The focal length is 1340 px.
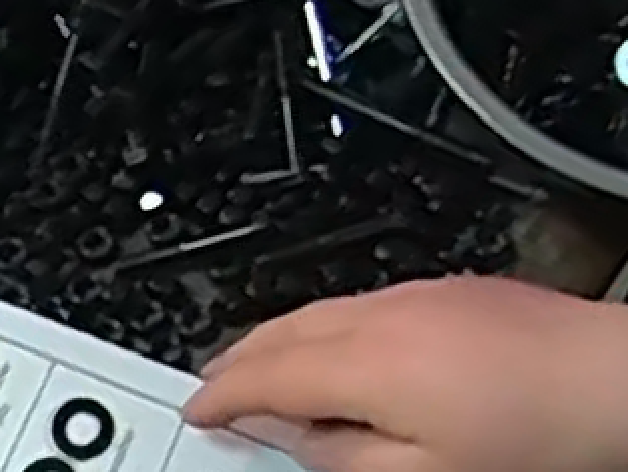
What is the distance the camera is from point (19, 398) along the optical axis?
42.2 cm

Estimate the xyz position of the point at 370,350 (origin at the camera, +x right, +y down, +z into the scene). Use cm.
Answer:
(1.5, 3.0, 36.8)

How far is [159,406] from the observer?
425 millimetres

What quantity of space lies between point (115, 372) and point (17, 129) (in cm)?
9.9

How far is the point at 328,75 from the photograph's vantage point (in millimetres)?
488

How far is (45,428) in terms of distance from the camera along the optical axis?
419 millimetres

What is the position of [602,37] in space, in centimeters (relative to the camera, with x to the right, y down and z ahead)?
(10.1, -7.0, 48.1)

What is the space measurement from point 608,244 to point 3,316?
0.208m

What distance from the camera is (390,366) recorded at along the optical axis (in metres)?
0.364

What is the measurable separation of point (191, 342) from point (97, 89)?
9.6 cm

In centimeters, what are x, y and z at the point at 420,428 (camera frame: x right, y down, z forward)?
(2.7, 5.0, 35.9)

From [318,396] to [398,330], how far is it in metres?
0.029

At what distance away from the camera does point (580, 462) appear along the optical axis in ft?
1.156

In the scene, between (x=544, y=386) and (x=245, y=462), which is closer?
(x=544, y=386)

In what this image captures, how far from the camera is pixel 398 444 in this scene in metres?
0.364

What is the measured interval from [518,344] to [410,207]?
0.119 m

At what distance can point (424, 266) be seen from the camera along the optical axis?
46.5 centimetres

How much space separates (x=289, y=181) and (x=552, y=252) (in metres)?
0.095

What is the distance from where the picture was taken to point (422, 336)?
0.366 metres
